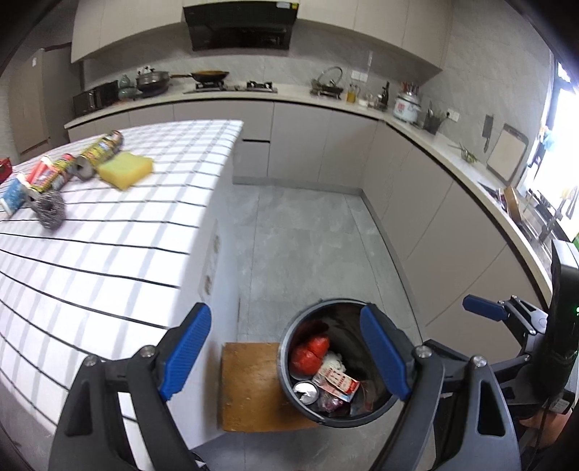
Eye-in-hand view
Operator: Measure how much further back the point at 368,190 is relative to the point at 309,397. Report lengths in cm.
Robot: 137cm
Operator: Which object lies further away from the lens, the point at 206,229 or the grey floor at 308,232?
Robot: the grey floor at 308,232
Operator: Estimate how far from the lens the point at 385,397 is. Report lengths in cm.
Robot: 30cm
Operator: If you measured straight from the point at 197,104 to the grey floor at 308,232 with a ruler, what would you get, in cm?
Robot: 125cm
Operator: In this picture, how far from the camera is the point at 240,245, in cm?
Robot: 136cm
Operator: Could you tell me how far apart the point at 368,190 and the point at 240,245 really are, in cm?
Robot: 116cm
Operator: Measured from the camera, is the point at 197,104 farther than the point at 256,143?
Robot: nope
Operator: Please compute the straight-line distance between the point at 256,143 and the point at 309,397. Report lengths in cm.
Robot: 164cm
